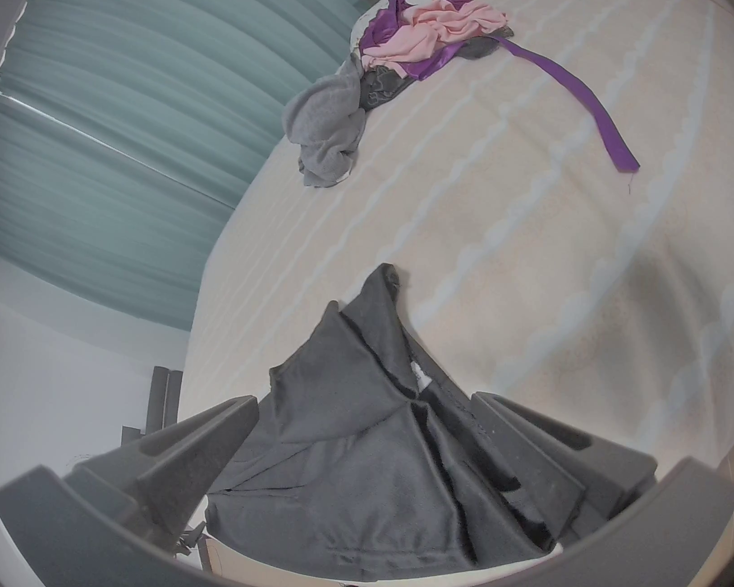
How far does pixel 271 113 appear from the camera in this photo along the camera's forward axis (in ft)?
3.626

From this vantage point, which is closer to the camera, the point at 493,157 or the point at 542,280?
the point at 542,280

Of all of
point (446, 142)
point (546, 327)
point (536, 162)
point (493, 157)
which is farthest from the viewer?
point (446, 142)

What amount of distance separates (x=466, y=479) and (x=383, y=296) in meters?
0.145

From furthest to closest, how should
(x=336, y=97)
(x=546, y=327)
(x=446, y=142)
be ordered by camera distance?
(x=336, y=97), (x=446, y=142), (x=546, y=327)

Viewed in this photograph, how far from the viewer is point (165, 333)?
193.6cm

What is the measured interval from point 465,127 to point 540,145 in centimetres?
9.3

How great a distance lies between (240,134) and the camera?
1.119m

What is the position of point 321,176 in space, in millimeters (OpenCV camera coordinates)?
(-72, -188, 347)

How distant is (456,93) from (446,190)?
170 mm

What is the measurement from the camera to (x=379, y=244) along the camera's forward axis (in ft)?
0.801

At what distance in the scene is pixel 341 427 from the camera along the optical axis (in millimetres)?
195

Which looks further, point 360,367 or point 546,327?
point 360,367

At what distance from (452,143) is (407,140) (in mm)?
78

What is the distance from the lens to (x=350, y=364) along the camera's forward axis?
0.678 feet

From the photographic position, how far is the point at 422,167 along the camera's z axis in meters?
0.234

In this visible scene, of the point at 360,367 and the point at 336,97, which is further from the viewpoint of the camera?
the point at 336,97

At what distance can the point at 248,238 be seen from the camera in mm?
655

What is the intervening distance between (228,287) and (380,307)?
0.618 metres

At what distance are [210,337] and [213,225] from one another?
3.923 feet

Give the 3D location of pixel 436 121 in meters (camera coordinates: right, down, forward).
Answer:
(0.088, -0.213, 0.243)

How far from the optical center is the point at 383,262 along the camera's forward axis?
21.4 cm

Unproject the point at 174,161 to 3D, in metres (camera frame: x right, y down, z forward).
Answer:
(-1.189, -0.809, 1.047)
